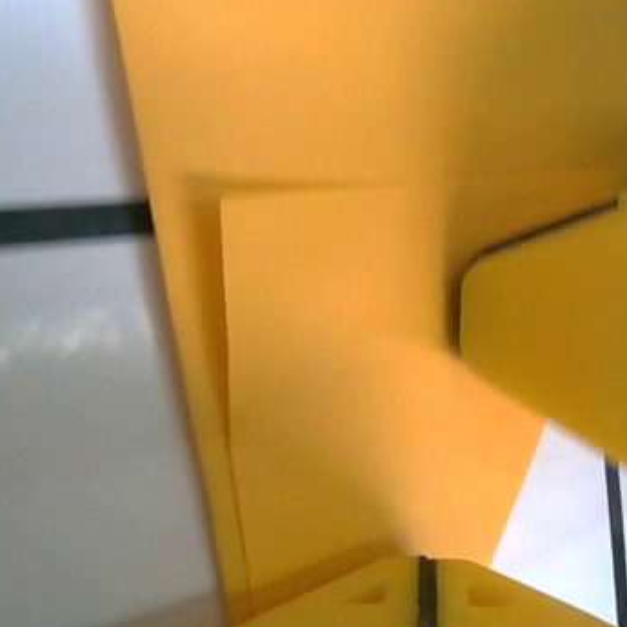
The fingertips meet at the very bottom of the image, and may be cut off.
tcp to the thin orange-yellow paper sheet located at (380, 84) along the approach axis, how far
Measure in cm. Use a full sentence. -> Ignoring sideways offset, the thin orange-yellow paper sheet located at (380, 84) is ahead of the fingertips along the tool axis by 2.8 centimetres.
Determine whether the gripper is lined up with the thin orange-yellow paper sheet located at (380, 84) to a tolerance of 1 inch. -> No.
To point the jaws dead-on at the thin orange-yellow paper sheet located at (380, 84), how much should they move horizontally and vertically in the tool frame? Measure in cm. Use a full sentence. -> In gripper coordinates, pointing the fingers straight at the thin orange-yellow paper sheet located at (380, 84) calls for a shift of 0.6 centimetres to the left and 6.0 centimetres up.
